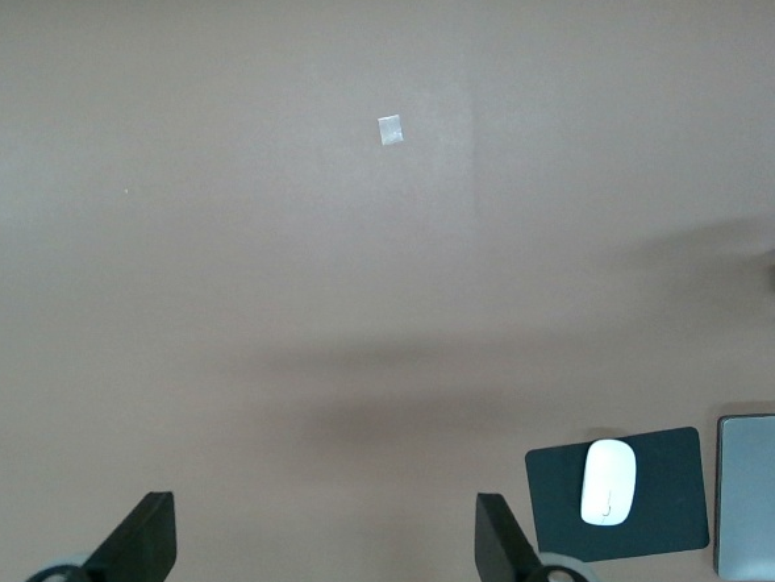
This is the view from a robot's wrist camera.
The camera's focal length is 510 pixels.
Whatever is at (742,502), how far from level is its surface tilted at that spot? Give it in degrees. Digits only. 0
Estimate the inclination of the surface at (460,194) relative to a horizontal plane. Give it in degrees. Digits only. 0
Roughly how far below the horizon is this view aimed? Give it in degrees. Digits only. 82
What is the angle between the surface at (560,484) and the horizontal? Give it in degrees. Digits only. 1
